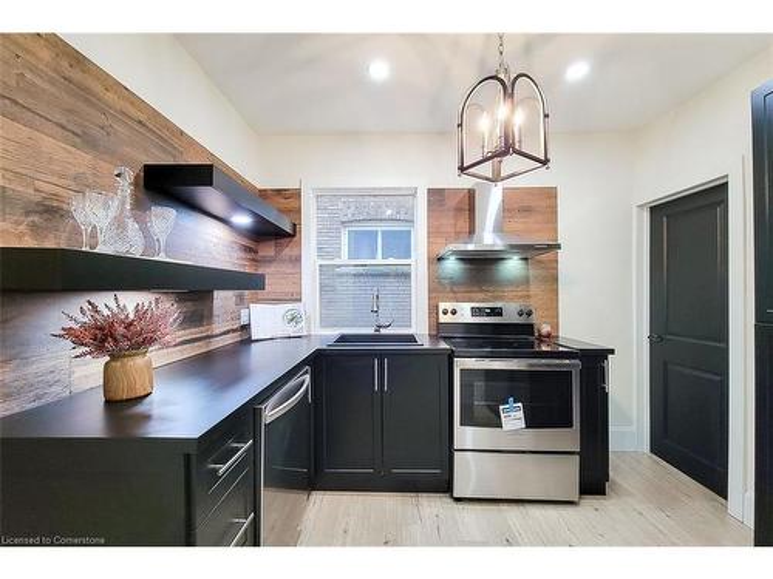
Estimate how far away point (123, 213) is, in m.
1.35
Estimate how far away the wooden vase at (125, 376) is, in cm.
123.1
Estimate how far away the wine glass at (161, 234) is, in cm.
159.5
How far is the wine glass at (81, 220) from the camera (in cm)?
119.0
